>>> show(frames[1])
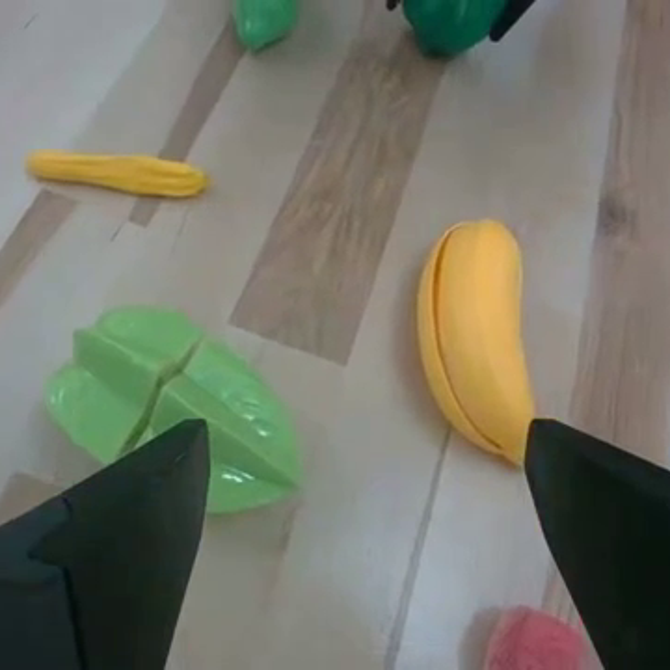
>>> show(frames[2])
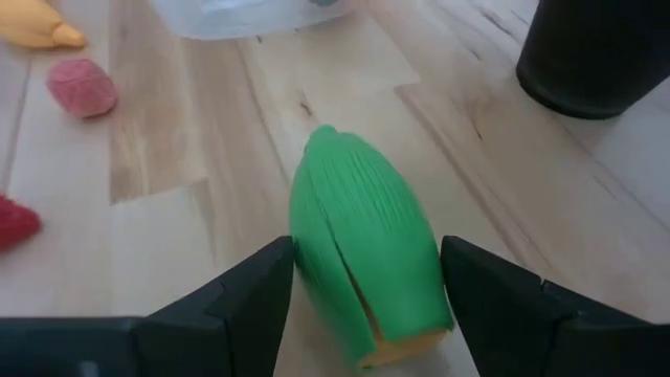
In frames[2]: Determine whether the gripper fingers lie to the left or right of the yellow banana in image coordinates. right
